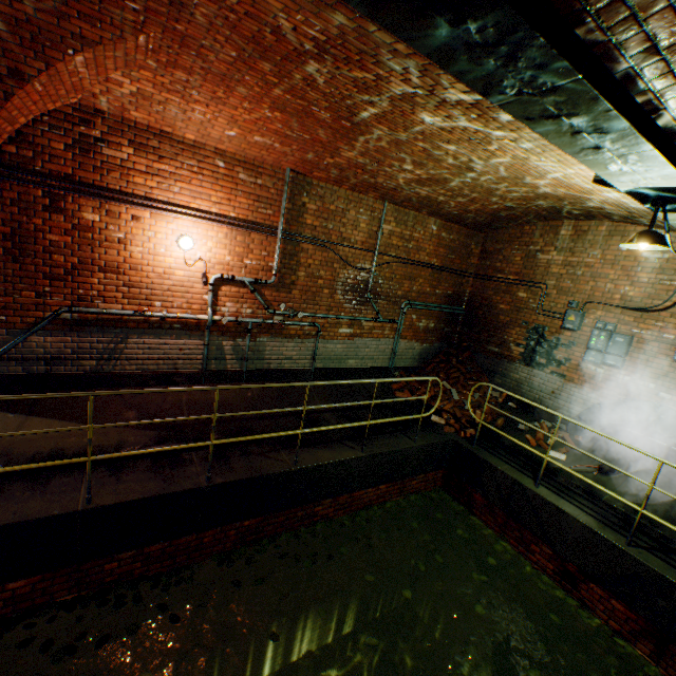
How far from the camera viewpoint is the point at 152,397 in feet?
18.2

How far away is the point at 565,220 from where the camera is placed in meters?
7.35

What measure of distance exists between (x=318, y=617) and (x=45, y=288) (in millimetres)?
7198

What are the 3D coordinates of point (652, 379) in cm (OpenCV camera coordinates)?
(566, 75, 609)

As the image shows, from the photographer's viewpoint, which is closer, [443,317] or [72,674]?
[72,674]

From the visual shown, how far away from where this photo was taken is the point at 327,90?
3.59m

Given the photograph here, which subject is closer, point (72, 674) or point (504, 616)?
point (72, 674)

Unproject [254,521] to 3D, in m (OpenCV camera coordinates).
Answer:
(-1.23, 2.69, 4.95)

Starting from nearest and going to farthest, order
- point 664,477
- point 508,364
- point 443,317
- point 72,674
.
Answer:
point 72,674
point 664,477
point 508,364
point 443,317

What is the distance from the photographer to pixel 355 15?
2100mm

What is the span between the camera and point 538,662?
5453mm

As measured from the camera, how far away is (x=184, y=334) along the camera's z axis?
19.3 feet

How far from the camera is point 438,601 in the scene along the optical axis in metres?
7.14

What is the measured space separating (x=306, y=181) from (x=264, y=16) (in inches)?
149

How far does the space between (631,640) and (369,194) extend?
8043 mm

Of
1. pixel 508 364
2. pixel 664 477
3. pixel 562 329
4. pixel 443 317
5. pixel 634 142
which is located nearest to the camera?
pixel 634 142

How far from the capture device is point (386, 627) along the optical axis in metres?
7.34

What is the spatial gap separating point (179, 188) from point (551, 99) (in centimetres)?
499

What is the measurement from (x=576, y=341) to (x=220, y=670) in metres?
8.84

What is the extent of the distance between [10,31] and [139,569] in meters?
5.83

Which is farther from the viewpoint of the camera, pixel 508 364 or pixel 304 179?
pixel 508 364

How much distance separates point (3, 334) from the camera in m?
4.67

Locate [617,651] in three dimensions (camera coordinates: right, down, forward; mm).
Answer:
(3807, 4267, 4605)
